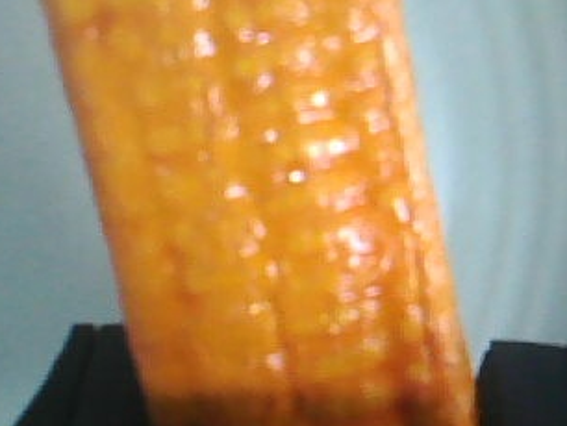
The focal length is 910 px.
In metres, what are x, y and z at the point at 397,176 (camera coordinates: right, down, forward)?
(0.011, -0.004, 0.087)

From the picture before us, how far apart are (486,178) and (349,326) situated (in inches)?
3.32

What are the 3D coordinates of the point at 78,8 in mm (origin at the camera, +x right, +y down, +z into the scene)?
(-19, -19, 84)

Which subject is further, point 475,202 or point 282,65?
point 475,202

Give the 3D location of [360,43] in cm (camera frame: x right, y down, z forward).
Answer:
(0.7, -1.6, 8.5)

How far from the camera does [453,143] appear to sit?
163 millimetres

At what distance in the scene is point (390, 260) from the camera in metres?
0.087

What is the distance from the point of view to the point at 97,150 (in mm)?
87

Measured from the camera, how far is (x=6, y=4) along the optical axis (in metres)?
0.150

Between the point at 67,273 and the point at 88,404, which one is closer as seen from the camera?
the point at 88,404

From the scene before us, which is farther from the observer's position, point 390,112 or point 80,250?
point 80,250

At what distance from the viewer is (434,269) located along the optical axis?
0.090 metres

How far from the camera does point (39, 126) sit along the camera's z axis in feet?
0.507

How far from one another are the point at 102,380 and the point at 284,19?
45 millimetres

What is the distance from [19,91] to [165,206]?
0.255 feet

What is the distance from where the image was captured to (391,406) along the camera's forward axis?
0.088m

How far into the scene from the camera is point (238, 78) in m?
0.083

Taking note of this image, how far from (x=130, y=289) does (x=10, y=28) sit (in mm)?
79

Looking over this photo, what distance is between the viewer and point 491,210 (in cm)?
16.3

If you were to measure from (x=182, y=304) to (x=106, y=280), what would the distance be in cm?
7.7
